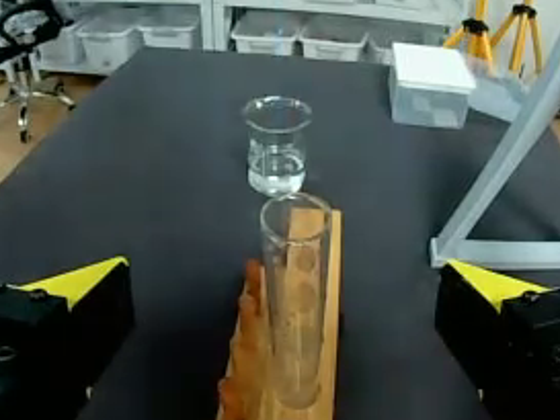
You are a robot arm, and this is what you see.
What's the range from the camera to the surface at column 501, row 48? A rough figure will do. Answer: 202 cm
Tell me: the surface at column 232, row 300 or the surface at column 124, row 365, which is nearer the camera? Answer: The surface at column 124, row 365
Which one is closer up, the surface at column 294, row 111 or the surface at column 499, row 7? Answer: The surface at column 294, row 111
From this vantage point, how far off is the surface at column 228, row 222? A rough figure will do. Answer: 41 cm
Would you say the surface at column 167, row 189 lies more than 100 cm from where the camera is? (yes/no) Answer: No
